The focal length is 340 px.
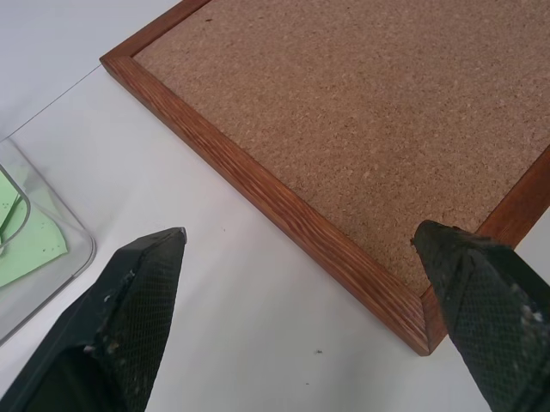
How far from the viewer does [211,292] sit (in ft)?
0.54

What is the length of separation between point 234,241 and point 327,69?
120 mm

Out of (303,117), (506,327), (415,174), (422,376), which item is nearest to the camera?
(506,327)

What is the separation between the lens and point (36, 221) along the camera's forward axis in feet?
0.61

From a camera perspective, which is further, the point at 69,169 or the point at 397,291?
the point at 69,169

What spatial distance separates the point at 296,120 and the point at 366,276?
3.76 inches

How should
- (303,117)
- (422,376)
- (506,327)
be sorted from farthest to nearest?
1. (303,117)
2. (422,376)
3. (506,327)

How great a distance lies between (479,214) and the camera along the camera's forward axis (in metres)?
0.15

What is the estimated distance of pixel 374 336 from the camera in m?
0.15

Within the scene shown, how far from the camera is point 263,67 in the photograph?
0.21 metres

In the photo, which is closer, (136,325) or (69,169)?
(136,325)

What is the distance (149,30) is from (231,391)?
0.24 m

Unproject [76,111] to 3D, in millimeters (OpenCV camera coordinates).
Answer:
(-135, -67, 224)

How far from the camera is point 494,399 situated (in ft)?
0.23

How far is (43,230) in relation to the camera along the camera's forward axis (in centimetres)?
18.4

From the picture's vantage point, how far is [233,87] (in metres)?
0.21

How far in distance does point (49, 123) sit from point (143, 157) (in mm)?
81

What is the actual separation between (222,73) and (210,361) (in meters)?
0.17

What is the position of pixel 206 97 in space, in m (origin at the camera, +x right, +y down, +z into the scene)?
(-0.043, -0.070, 0.207)

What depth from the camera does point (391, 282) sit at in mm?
147

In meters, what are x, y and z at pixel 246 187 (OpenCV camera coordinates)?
(-0.015, -0.011, 0.177)

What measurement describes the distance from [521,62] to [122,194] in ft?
0.79

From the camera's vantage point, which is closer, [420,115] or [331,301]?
[331,301]
